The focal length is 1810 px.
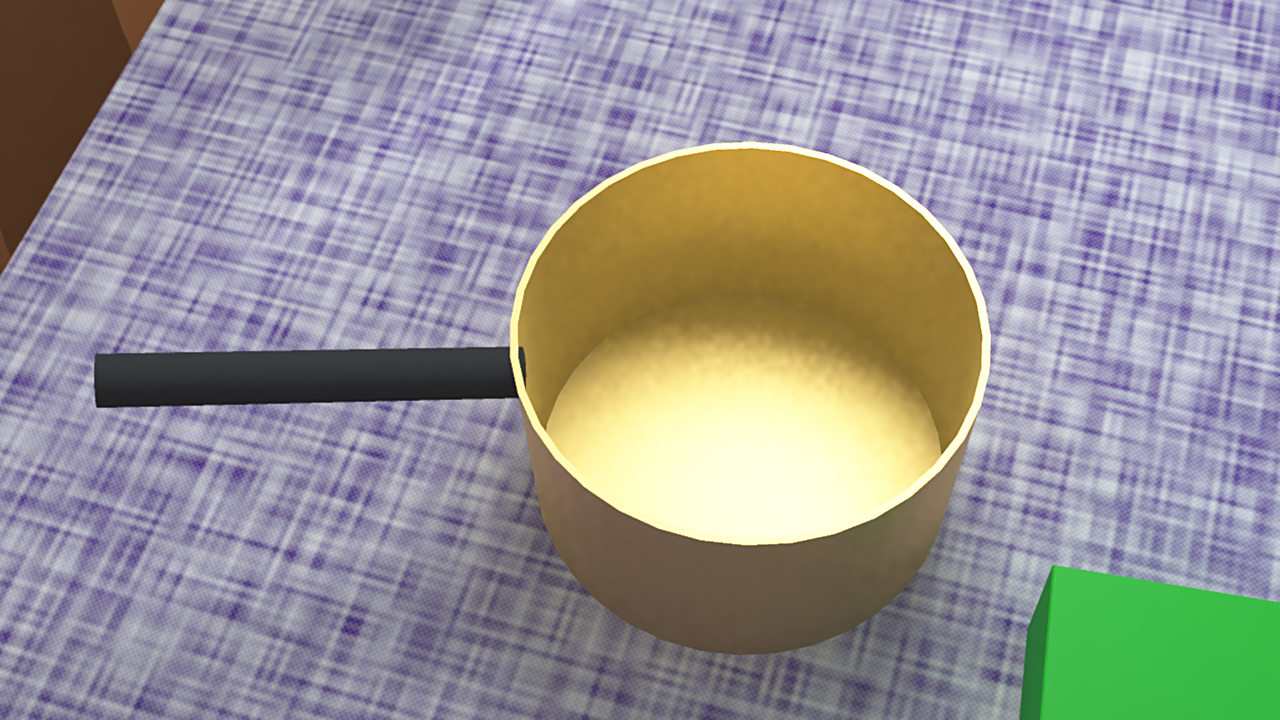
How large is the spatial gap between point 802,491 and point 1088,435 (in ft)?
0.46

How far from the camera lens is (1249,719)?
0.71 meters

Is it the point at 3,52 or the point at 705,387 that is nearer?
the point at 705,387

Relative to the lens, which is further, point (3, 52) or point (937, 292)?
point (3, 52)

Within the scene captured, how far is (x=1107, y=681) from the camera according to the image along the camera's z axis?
720 mm

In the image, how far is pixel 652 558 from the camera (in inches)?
28.89

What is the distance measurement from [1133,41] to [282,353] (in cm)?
51.6

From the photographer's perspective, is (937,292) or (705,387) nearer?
(937,292)

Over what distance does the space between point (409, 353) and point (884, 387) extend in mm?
247

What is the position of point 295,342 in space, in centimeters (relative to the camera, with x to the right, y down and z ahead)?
(-17.0, -0.9, 89.3)

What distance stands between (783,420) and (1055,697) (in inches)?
7.94

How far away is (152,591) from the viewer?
0.82 meters

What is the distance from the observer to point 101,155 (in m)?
0.96

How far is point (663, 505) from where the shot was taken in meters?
0.84

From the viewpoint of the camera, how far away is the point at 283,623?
0.81m

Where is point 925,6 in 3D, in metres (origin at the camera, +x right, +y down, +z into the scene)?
(0.159, -0.196, 1.004)

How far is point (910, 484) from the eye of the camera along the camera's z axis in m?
0.84
